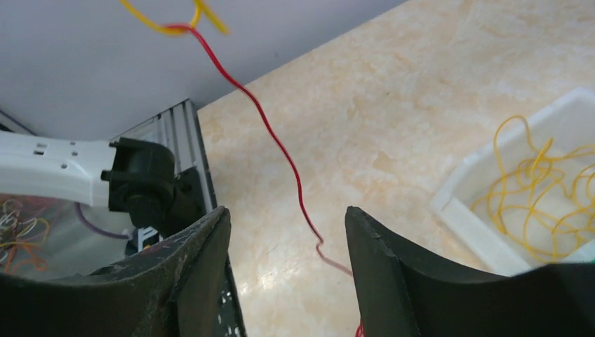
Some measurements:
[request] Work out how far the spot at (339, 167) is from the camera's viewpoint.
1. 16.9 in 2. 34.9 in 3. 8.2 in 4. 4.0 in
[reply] 1
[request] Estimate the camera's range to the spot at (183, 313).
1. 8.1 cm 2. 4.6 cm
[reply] 1
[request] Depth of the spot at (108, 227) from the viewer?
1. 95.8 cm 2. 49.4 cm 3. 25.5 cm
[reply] 2
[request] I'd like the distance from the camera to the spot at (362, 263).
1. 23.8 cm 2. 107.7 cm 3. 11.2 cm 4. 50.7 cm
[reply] 3
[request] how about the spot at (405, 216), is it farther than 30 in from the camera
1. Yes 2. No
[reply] 2
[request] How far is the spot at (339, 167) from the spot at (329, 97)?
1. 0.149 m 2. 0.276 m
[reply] 1
